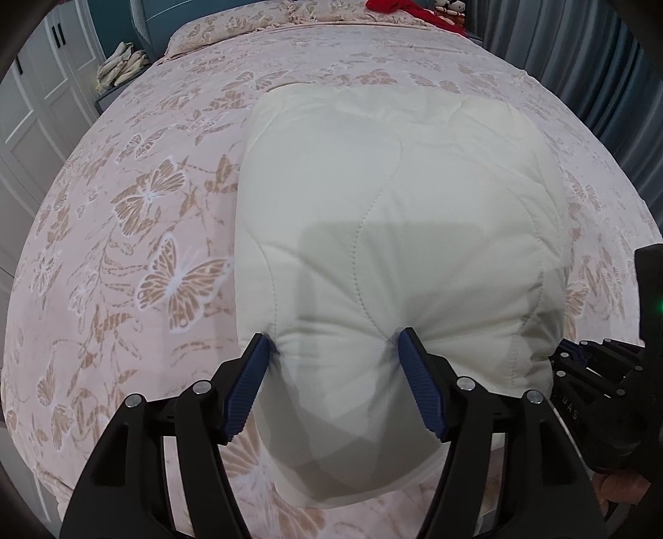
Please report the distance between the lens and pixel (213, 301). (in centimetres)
20.2 centimeters
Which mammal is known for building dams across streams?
The beaver
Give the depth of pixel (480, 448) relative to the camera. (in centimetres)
4.2 centimeters
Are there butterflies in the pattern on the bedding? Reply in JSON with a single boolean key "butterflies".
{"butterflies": true}
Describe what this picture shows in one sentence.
Black gripper fingers with blue pads reach toward a padded, stitched off-white item lying on a bed with pale pink patterned bedding, with white cabinet doors and a blue-grey curtain in the background.
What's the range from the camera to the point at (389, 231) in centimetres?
12.0 centimeters
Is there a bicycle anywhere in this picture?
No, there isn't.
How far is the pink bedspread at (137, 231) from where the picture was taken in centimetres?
24.5 centimeters
